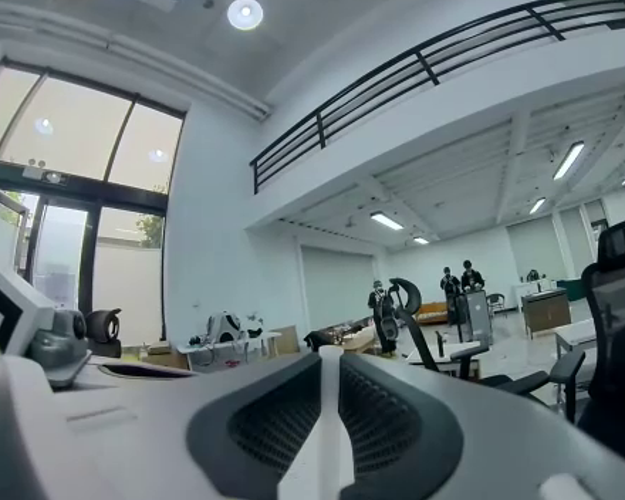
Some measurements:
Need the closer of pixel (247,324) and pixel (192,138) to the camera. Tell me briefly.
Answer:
Pixel (247,324) is nearer the lens.
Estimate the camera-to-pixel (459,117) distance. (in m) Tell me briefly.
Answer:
Pixel (459,117) sits about 1.36 m away.
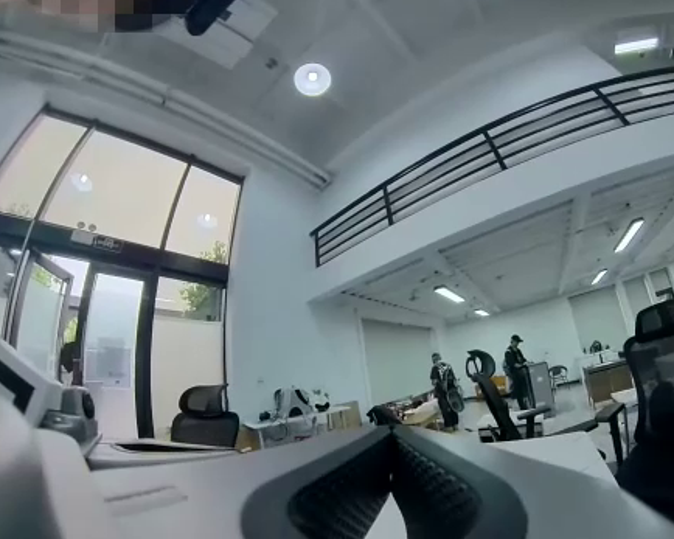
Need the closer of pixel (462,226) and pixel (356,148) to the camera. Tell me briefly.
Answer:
Pixel (462,226) is nearer the lens.
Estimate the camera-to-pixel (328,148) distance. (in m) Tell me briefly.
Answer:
Pixel (328,148) sits about 4.26 m away.
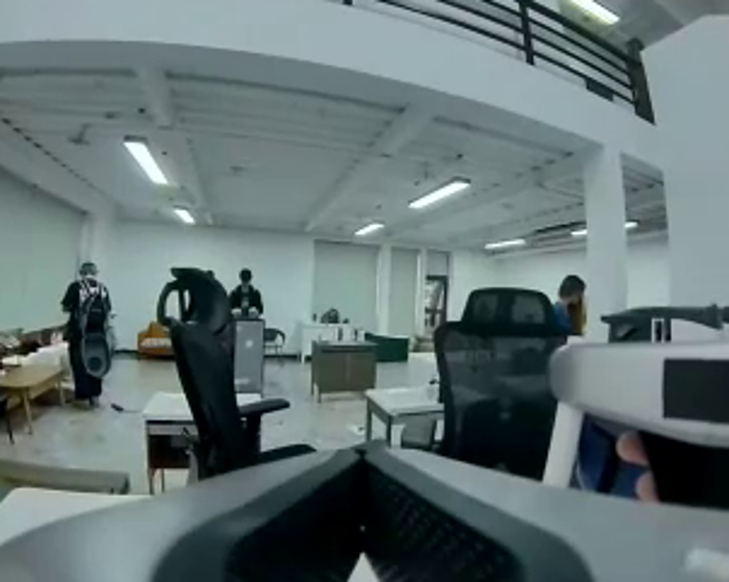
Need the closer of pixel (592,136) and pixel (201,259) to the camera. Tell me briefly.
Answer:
Pixel (592,136) is nearer the lens.
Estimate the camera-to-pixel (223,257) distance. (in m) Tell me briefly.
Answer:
Pixel (223,257) sits about 5.19 m away.
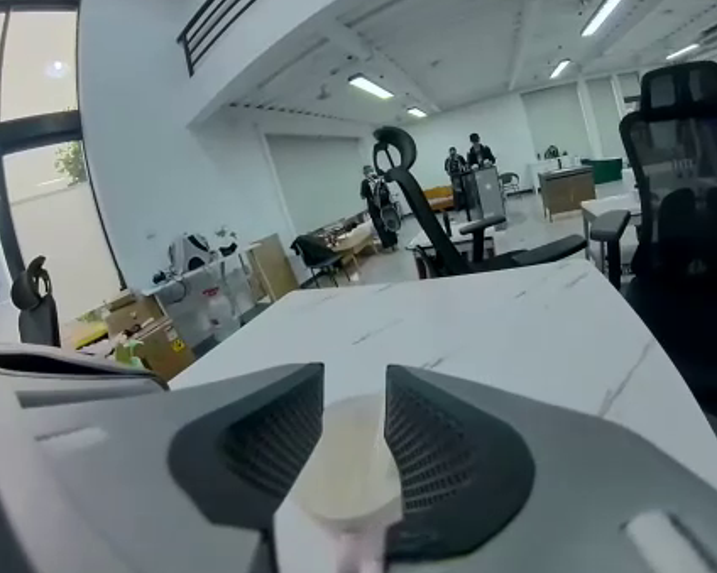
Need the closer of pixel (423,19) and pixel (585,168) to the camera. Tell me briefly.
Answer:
Pixel (423,19) is nearer the lens.
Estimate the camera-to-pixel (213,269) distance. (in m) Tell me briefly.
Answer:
Pixel (213,269) sits about 2.40 m away.
